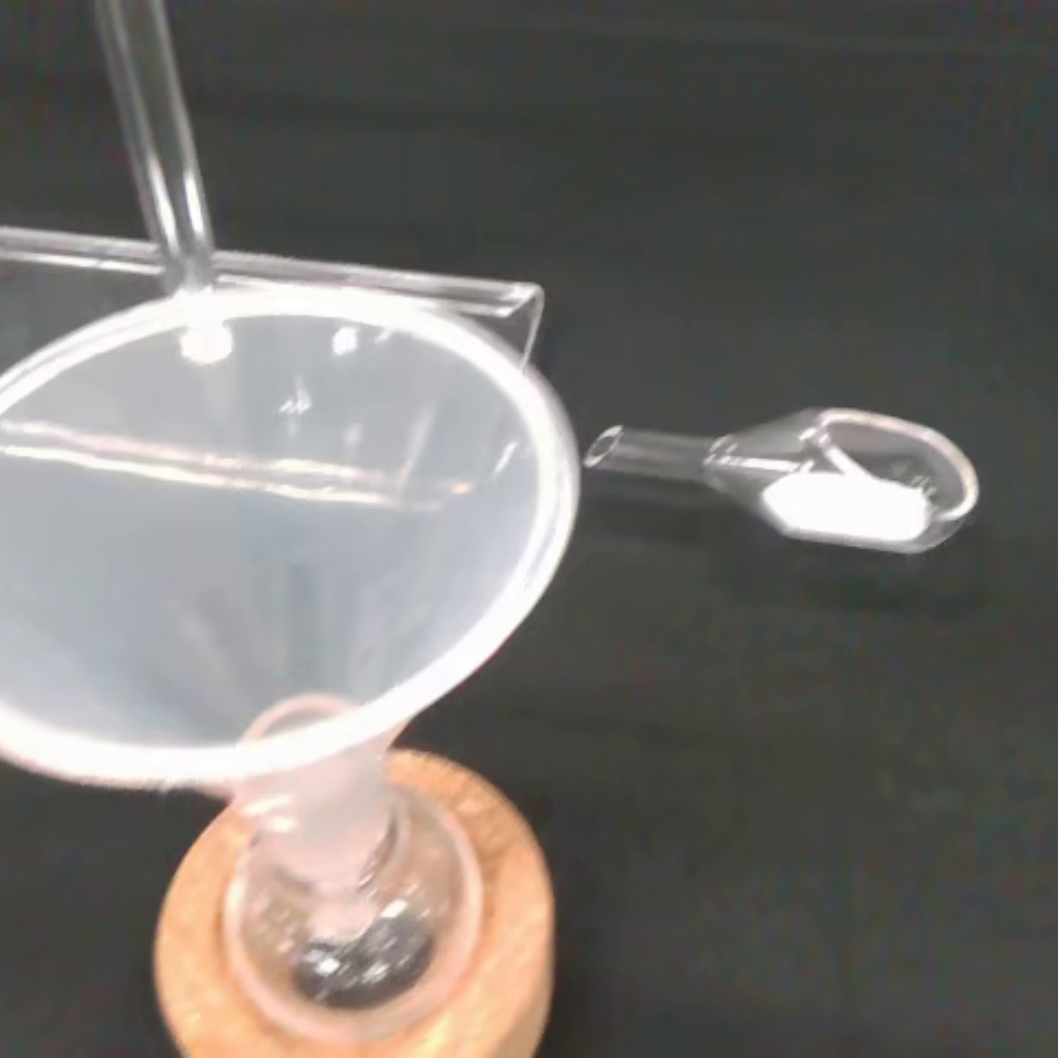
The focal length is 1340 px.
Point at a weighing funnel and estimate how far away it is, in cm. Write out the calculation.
Position in the image: (845, 490)
Edges: (598, 440), (978, 497)
Apparent size = sqrt((978 - 598)^2 + (497 - 440)^2) = 384 px
True size: about 10.8 cm
Distance from the camera = focal length * true size / apparent size = 1340 * 10.8 / 384 = 37.7 cm
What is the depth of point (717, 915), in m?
0.31
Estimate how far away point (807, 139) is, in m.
0.52
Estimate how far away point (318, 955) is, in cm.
25.0
